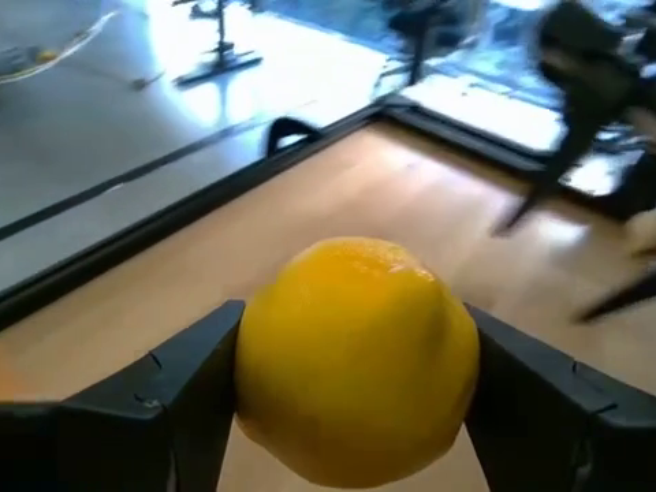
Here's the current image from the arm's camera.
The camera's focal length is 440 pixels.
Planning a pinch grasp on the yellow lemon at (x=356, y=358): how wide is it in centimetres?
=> 4.6 cm.
